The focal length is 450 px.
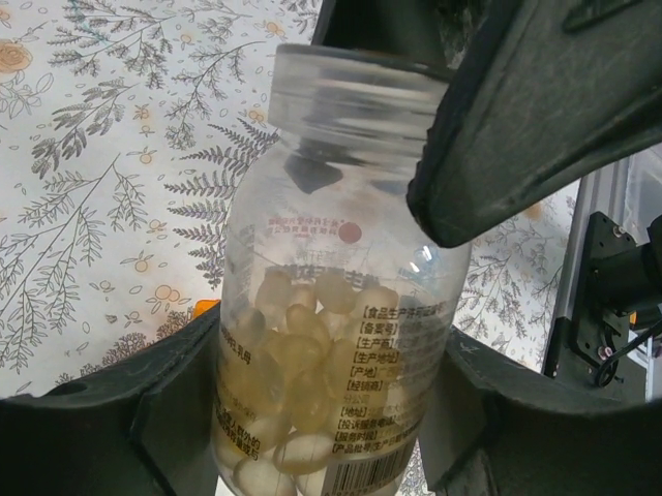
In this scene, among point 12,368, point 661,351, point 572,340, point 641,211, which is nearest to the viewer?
point 12,368

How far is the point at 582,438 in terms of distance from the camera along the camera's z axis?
48 mm

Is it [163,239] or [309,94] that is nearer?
[309,94]

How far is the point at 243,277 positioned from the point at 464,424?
4.9cm

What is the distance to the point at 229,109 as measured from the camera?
392 mm

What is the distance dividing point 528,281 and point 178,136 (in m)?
0.369

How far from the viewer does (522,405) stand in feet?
0.203

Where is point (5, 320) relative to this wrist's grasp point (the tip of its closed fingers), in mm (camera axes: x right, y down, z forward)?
(-195, 24, 117)

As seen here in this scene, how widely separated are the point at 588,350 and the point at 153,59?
497 mm

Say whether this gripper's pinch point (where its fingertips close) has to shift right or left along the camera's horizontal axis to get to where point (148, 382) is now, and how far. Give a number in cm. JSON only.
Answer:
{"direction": "left", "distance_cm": 2.8}

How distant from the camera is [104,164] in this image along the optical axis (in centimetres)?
32.8

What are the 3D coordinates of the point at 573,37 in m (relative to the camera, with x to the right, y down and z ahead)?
(0.034, -0.029, 0.061)

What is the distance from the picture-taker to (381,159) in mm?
72

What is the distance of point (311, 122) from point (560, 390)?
6.1 cm

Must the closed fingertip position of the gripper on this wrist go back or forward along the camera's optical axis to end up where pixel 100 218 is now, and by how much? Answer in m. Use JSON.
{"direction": "forward", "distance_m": 0.163}

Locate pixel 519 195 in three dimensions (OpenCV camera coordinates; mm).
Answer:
(29, -8, 69)

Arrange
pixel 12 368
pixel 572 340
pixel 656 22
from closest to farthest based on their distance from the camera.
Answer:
pixel 656 22 < pixel 12 368 < pixel 572 340

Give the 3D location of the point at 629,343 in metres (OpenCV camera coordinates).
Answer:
(0.315, 0.101, 0.466)

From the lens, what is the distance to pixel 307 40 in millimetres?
466

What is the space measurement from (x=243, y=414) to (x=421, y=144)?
0.060m

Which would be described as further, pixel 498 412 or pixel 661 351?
pixel 661 351

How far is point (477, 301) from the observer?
16.79 inches

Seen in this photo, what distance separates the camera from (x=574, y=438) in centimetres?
4.9

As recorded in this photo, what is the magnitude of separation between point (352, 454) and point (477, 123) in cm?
6.1

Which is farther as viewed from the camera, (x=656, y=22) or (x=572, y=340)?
(x=572, y=340)

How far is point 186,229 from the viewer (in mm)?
335

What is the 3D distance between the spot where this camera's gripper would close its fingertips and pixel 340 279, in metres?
0.077
